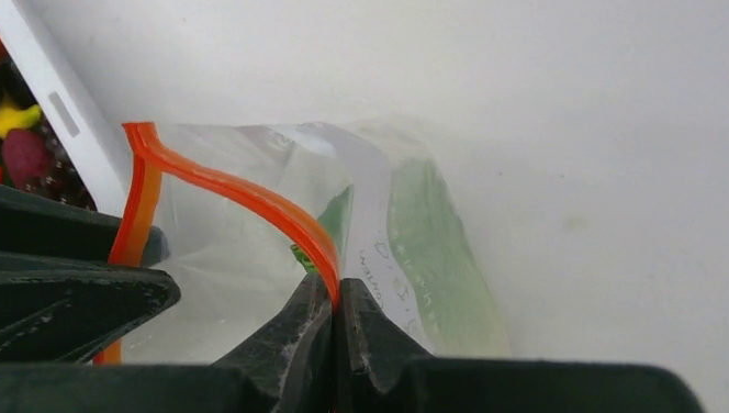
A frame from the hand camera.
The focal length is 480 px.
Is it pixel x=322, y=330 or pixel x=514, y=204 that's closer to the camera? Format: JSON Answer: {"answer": "pixel x=322, y=330"}
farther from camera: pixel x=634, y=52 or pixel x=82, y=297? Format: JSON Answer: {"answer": "pixel x=634, y=52"}
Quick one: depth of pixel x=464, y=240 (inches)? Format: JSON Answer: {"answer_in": 16.2}
